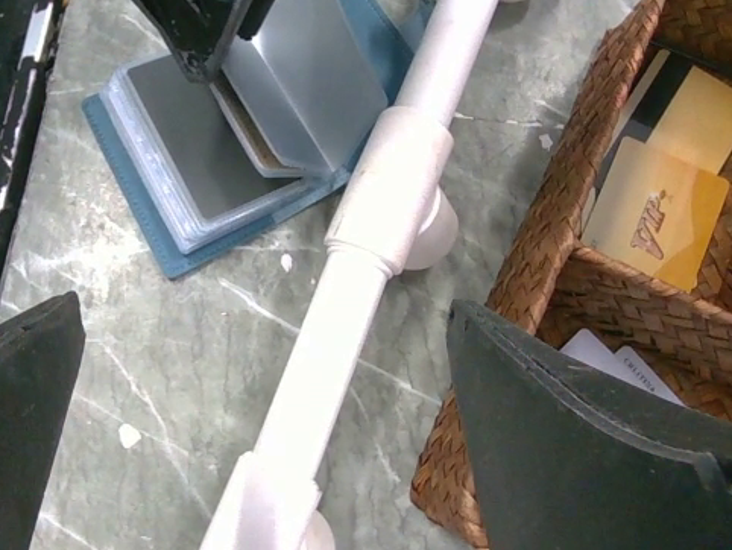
The off-center distance of the card at pixel column 659, row 199 from the gripper centerline is 0.183 m to the right.
Laterally, the blue cover at pixel column 383, row 46 lies away from the gripper tips by 0.055 m to the right.
Looking down the gripper's axis, the fingertips are behind the card at pixel column 659, row 199 by 0.132 m.
The blue cover at pixel column 383, row 46 lies ahead of the gripper tips, along the gripper axis, by 0.208 m.
